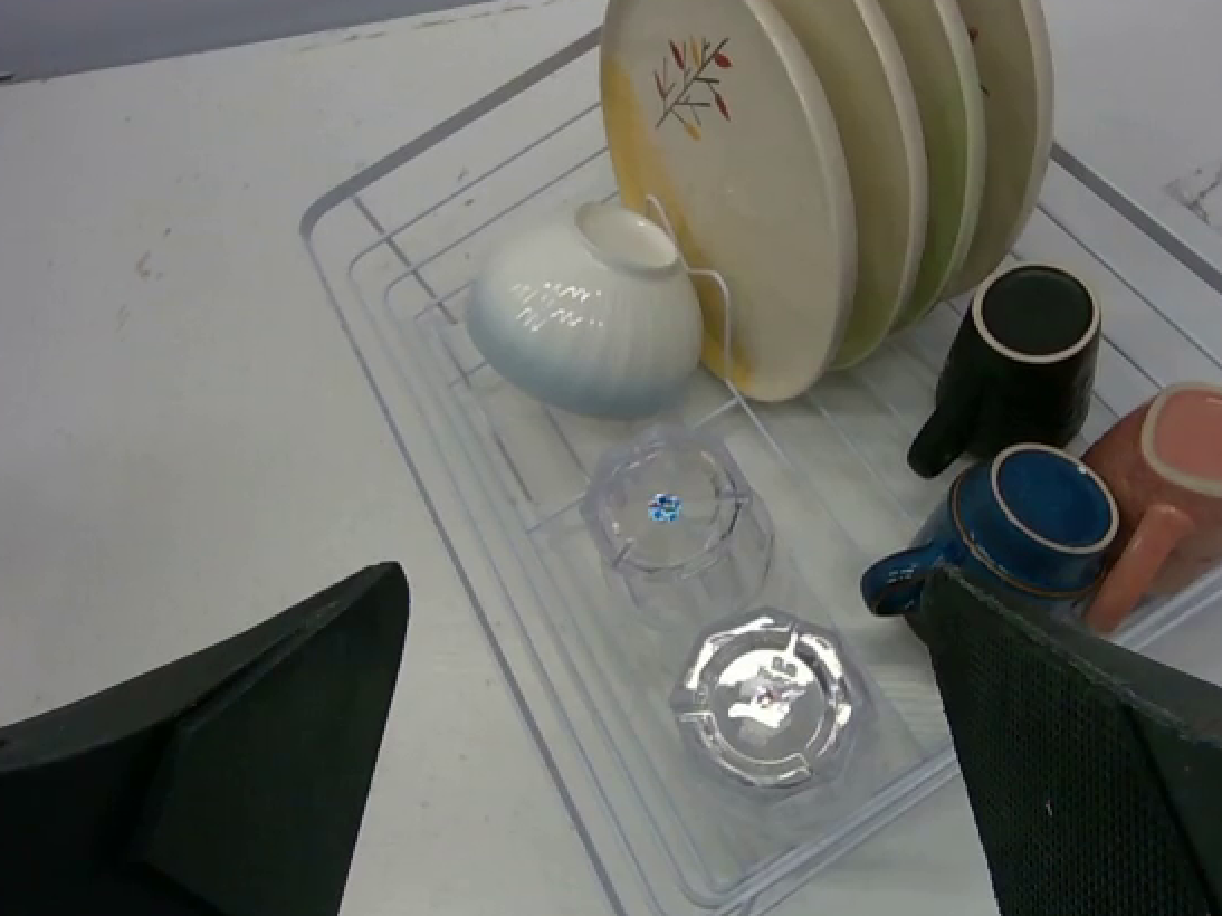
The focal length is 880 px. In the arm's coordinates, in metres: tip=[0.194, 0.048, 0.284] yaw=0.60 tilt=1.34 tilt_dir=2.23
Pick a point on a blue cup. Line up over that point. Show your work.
Blue cup: at (1028, 532)
Where the gripper would land: (790, 714)
Gap right in the picture ≈ 0.089 m
Gap up in the picture ≈ 0.063 m
Picture right, in the arm's axes = (cos(yaw), sin(yaw)) = (cos(0.60), sin(0.60)) = (0.825, 0.565)
Picture up, in the arm's axes = (-sin(yaw), cos(yaw)) = (-0.565, 0.825)
Move = gap right × picture right + gap up × picture up = 0.089 × (0.825, 0.565) + 0.063 × (-0.565, 0.825) = (0.038, 0.102) m
Target = tip + move = (0.194, 0.048) + (0.038, 0.102) = (0.232, 0.150) m
Length of the move = √(0.038² + 0.102²) = 0.109 m
Lined up to begin with (within 0.02 m)? 0.109 ≥ 0.02, so no
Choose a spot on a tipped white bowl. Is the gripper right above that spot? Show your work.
Tipped white bowl: at (586, 307)
Where the gripper would land: (790, 714)
Gap right in the picture ≈ -0.080 m
Gap up in the picture ≈ 0.179 m
Picture right, in the arm's axes = (cos(yaw), sin(yaw)) = (cos(0.60), sin(0.60)) = (0.825, 0.565)
Picture up, in the arm's axes = (-sin(yaw), cos(yaw)) = (-0.565, 0.825)
Move = gap right × picture right + gap up × picture up = -0.080 × (0.825, 0.565) + 0.179 × (-0.565, 0.825) = (-0.167, 0.102) m
Target = tip + move = (0.194, 0.048) + (-0.167, 0.102) = (0.027, 0.150) m
Length of the move = √((-0.167)² + 0.102²) = 0.196 m
Lined up (within 0.02 m)? 0.196 ≥ 0.02, so no
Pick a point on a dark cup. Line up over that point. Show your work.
Dark cup: at (1017, 354)
Where the gripper would land: (790, 714)
Gap right in the picture ≈ 0.097 m
Gap up in the picture ≈ 0.138 m
Picture right, in the arm's axes = (cos(yaw), sin(yaw)) = (cos(0.60), sin(0.60)) = (0.825, 0.565)
Picture up, in the arm's axes = (-sin(yaw), cos(yaw)) = (-0.565, 0.825)
Move = gap right × picture right + gap up × picture up = 0.097 × (0.825, 0.565) + 0.138 × (-0.565, 0.825) = (0.002, 0.169) m
Target = tip + move = (0.194, 0.048) + (0.002, 0.169) = (0.196, 0.217) m
Length of the move = √(0.002² + 0.169²) = 0.169 m
Lined up to begin with (within 0.02 m)? 0.169 ≥ 0.02, so no
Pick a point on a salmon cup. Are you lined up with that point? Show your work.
Salmon cup: at (1185, 476)
Where the gripper would land: (790, 714)
Gap right in the picture ≈ 0.143 m
Gap up in the picture ≈ 0.076 m
Picture right, in the arm's axes = (cos(yaw), sin(yaw)) = (cos(0.60), sin(0.60)) = (0.825, 0.565)
Picture up, in the arm's axes = (-sin(yaw), cos(yaw)) = (-0.565, 0.825)
Move = gap right × picture right + gap up × picture up = 0.143 × (0.825, 0.565) + 0.076 × (-0.565, 0.825) = (0.075, 0.143) m
Target = tip + move = (0.194, 0.048) + (0.075, 0.143) = (0.269, 0.191) m
Length of the move = √(0.075² + 0.143²) = 0.161 m
Lined up (within 0.02 m)? 0.161 ≥ 0.02, so no
